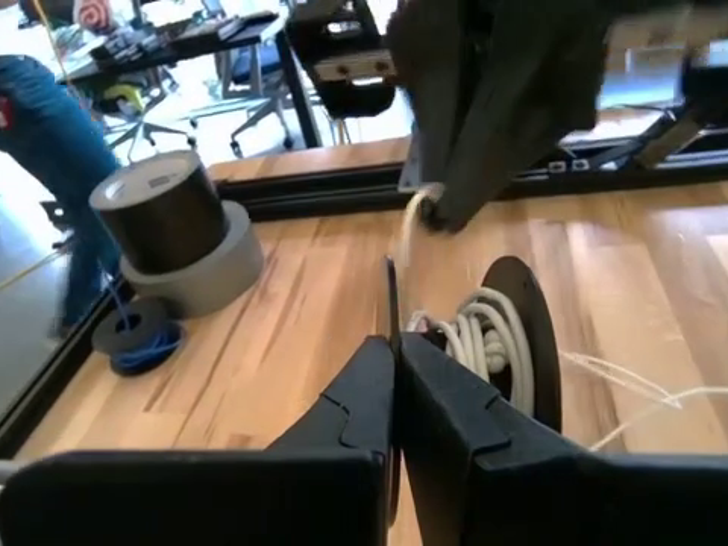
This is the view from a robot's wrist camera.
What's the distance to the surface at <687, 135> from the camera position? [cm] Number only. 44.3
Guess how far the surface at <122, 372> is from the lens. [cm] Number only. 42.2
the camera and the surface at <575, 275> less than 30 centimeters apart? no
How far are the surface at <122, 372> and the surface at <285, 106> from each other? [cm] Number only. 276.8
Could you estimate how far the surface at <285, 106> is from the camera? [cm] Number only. 295.2
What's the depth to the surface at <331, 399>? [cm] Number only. 7.2
